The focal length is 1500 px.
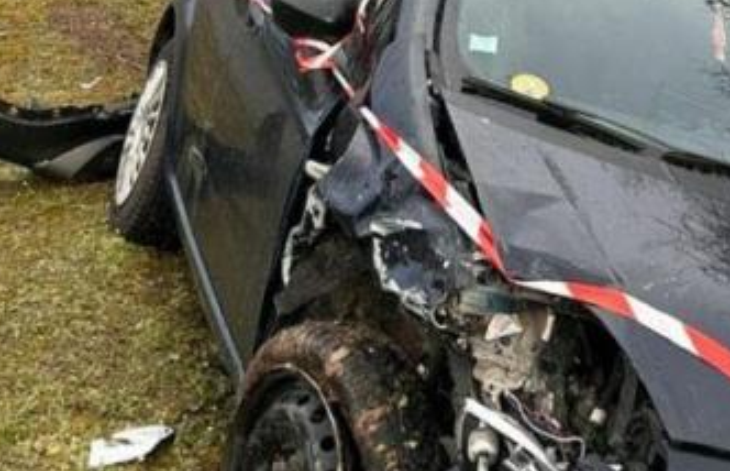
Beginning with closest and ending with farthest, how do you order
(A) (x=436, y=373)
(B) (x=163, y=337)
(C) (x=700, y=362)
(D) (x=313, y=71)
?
(C) (x=700, y=362) < (A) (x=436, y=373) < (D) (x=313, y=71) < (B) (x=163, y=337)

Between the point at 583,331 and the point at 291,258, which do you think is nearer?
the point at 583,331

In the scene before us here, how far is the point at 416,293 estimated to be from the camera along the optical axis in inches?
122

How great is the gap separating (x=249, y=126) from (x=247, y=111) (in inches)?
3.0

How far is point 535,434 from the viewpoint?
278 centimetres

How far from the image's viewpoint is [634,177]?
3316mm

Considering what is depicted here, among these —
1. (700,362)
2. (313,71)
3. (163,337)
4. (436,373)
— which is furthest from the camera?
(163,337)

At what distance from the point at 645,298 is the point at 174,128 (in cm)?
253

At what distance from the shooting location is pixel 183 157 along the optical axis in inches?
192

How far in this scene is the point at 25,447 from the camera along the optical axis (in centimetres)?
419

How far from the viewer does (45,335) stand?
16.0ft

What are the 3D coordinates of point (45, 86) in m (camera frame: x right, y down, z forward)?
(-1.50, -0.69, 7.01)

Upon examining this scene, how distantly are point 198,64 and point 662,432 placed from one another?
266 cm

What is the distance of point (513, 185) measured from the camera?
315 cm

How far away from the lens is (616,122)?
140 inches

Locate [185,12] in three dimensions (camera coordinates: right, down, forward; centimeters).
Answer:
(-64, -79, 532)

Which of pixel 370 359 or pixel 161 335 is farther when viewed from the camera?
pixel 161 335

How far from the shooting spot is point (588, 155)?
336 cm

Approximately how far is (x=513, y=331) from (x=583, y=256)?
0.20m

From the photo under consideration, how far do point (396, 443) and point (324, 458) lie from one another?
20cm

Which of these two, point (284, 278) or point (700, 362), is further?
point (284, 278)

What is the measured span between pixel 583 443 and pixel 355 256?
99cm

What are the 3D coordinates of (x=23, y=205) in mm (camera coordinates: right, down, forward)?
(-1355, -117, 5915)
